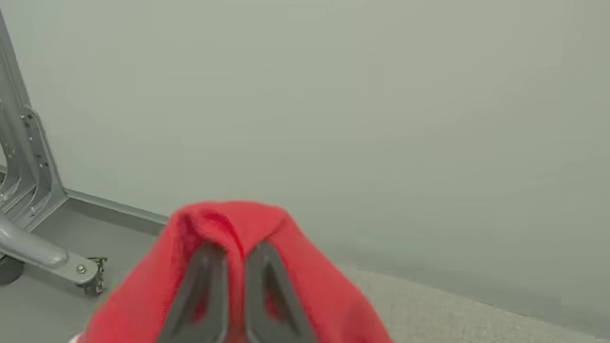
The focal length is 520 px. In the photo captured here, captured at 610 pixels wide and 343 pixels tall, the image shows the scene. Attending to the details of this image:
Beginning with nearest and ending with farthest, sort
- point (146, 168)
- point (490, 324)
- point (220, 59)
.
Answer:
point (490, 324), point (220, 59), point (146, 168)

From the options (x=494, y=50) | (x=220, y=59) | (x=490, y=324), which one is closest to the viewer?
(x=490, y=324)

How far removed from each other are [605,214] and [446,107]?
8.12 inches

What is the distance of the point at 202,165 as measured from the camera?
0.751 metres

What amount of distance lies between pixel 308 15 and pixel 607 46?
0.907 feet

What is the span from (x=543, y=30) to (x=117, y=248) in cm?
66.9

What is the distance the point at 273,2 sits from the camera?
584 millimetres

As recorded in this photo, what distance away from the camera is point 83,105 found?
2.485 feet

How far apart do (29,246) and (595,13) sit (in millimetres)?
769

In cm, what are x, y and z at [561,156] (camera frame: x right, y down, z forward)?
(26.0, -1.4, 58.4)

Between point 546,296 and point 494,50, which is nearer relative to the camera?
point 494,50

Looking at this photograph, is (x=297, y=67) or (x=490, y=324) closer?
(x=490, y=324)

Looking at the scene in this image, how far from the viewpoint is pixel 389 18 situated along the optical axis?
0.558 m

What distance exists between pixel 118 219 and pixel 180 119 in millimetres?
276

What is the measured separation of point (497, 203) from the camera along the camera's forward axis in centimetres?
63.8

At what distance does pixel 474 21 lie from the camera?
1.763ft

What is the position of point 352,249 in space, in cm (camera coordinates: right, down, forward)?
(6.6, 11.1, 74.7)

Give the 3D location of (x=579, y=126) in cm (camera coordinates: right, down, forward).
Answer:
(26.6, -4.2, 56.1)

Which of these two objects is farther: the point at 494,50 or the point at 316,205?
the point at 316,205

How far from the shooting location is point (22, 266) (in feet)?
2.638

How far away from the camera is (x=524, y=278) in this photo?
0.686 meters

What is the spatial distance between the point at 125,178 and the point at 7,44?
10.37 inches

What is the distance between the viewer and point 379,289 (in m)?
0.385
